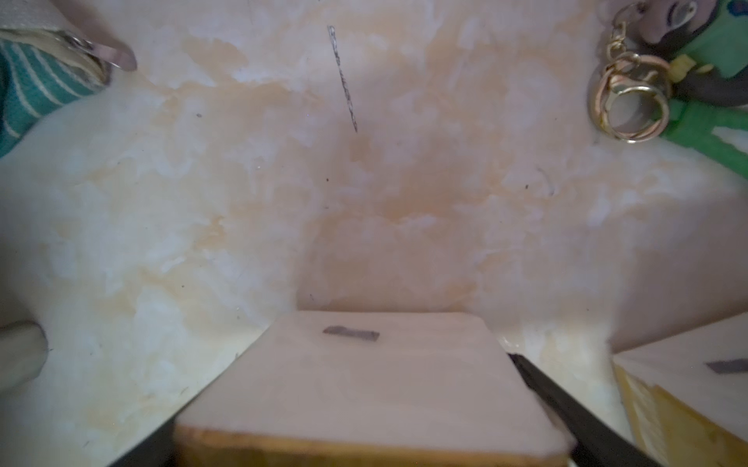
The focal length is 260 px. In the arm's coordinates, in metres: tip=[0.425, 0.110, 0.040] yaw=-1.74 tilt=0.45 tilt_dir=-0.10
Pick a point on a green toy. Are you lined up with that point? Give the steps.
Green toy: at (632, 102)
Going straight down, the gripper lands at: (380, 343)
Offset right in the picture ~ 0.107 m
Offset up in the picture ~ 0.102 m
Picture right, in the arm's axes = (cos(yaw), sin(yaw)) = (cos(-1.74), sin(-1.74)) = (-0.168, -0.986)
Picture up, in the arm's axes = (-sin(yaw), cos(yaw)) = (0.986, -0.168)
Move = offset right * picture right + offset up * picture up = 0.107 * (-0.168, -0.986) + 0.102 * (0.986, -0.168) = (0.083, -0.123) m
Target = tip + move = (0.425, 0.110) + (0.083, -0.123) = (0.508, -0.013) m
Length of the move = sqrt(0.083**2 + (-0.123)**2) = 0.148 m
Lined up (within 0.02 m)? 0.148 >= 0.02, so no
